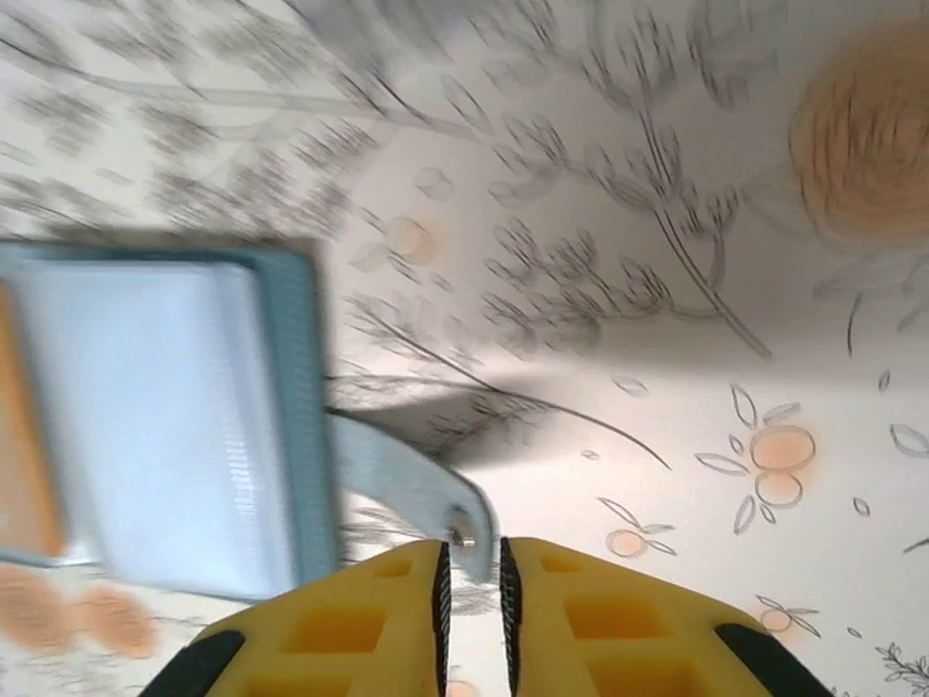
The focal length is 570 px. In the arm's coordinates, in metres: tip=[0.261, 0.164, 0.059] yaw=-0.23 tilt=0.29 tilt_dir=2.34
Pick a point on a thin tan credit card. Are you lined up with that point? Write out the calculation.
Thin tan credit card: at (31, 514)
Spot straight below the gripper: (520, 441)
Gap right in the image ~ -0.145 m
Gap up in the image ~ -0.033 m
Image right, in the arm's axes = (cos(yaw), sin(yaw)) = (cos(-0.23), sin(-0.23)) = (0.974, -0.228)
Image up, in the arm's axes = (-sin(yaw), cos(yaw)) = (0.228, 0.974)
Move = gap right * image right + gap up * image up = -0.145 * (0.974, -0.228) + (-0.033) * (0.228, 0.974) = (-0.149, 0.001) m
Target = tip + move = (0.261, 0.164) + (-0.149, 0.001) = (0.112, 0.165) m
Length of the move = sqrt((-0.149)**2 + 0.001**2) = 0.149 m
Lined up (within 0.02 m)? 0.149 >= 0.02, so no
